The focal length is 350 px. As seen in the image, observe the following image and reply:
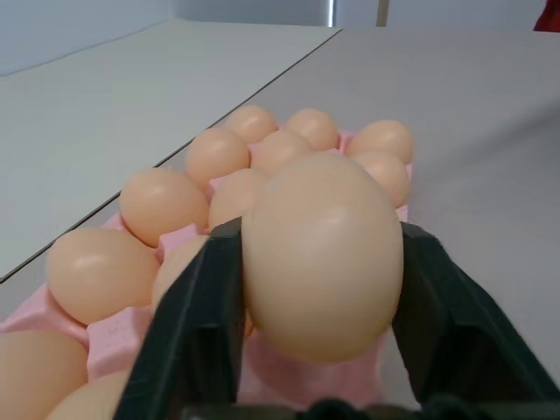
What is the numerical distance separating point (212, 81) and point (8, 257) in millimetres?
298

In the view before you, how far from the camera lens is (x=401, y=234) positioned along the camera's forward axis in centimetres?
8.1

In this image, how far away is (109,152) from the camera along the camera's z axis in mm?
286

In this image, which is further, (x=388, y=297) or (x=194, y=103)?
(x=194, y=103)

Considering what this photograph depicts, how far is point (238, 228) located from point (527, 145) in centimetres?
27.2

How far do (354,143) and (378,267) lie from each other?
150mm

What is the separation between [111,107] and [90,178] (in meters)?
0.153

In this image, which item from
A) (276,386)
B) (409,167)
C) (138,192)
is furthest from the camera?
(409,167)

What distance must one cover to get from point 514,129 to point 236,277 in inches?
11.96

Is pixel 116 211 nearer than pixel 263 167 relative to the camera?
No

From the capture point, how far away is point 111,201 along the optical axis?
23.0 centimetres

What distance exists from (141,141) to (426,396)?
292 millimetres

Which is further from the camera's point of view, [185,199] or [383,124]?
[383,124]

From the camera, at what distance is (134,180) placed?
0.166 metres

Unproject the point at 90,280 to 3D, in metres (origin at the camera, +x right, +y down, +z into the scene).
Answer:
(-0.071, 0.026, 0.129)

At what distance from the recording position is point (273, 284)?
73 millimetres

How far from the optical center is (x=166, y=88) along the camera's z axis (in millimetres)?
407

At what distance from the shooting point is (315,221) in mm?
73

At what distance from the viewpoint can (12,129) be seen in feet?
1.108

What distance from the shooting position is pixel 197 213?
0.162 meters

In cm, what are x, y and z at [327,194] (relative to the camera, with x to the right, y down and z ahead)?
(1.1, -0.4, 7.7)

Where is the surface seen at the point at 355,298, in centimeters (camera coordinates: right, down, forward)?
(1.5, 1.8, 7.1)

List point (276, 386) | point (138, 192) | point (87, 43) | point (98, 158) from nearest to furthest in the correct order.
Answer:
point (276, 386) → point (138, 192) → point (98, 158) → point (87, 43)
